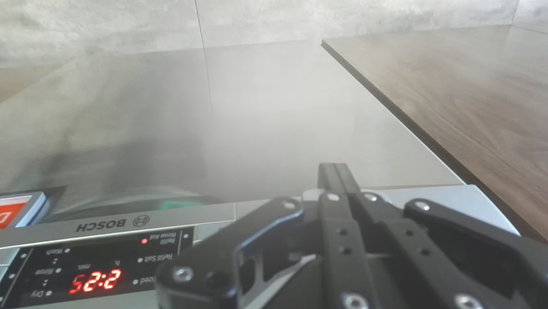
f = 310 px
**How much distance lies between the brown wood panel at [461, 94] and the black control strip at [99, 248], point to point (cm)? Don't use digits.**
forty-nine centimetres

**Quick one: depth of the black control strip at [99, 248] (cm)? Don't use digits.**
twenty-two centimetres

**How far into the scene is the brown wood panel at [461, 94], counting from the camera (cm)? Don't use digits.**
forty-six centimetres

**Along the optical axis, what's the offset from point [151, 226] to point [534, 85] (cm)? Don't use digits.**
twenty-five centimetres

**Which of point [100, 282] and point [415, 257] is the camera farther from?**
point [100, 282]

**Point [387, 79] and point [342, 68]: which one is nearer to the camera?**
point [387, 79]

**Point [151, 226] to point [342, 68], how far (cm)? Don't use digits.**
fifty centimetres

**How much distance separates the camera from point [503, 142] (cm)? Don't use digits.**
thirty-four centimetres

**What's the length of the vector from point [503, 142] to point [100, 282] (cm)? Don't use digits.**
thirty-nine centimetres

